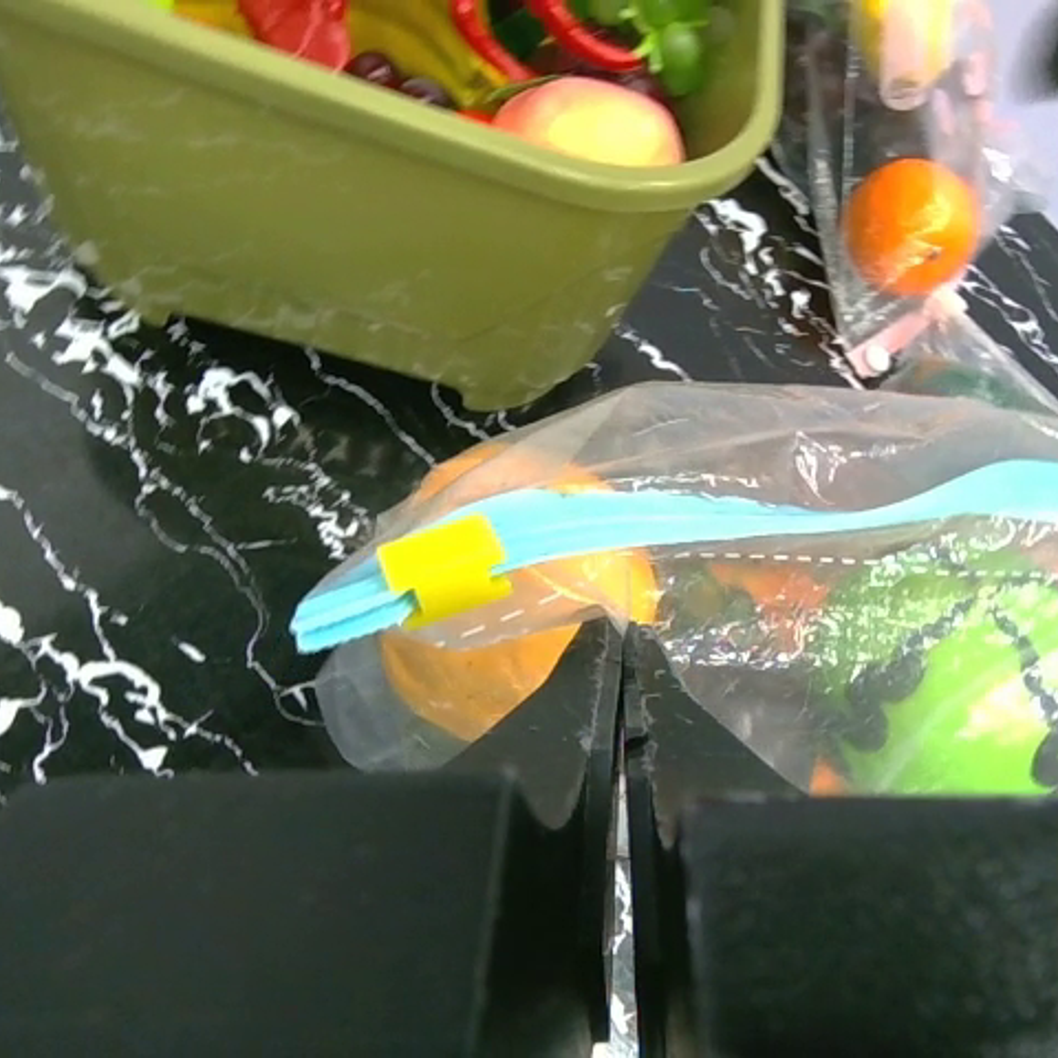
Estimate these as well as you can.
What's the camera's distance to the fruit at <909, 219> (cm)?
That's 47.9 cm.

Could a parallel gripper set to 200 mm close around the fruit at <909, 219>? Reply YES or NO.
YES.

